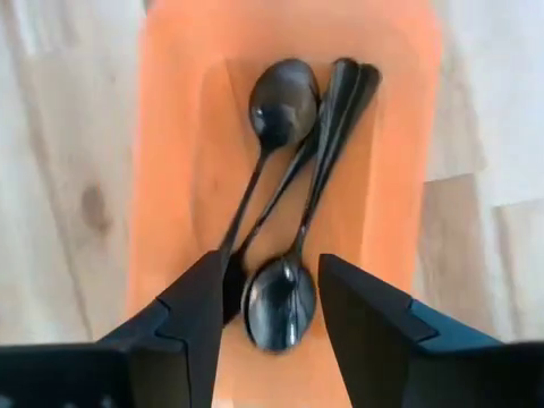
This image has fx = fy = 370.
<question>Depth of the black spoons @ <315, 181> from the viewer?</question>
<answer>223 mm.</answer>
<question>Give me the depth of the orange bin @ <172, 170>.</question>
<answer>231 mm.</answer>
<question>I'd like to know the distance between the point at <490, 269> and the black spoons @ <315, 181>.</question>
<answer>114 mm.</answer>
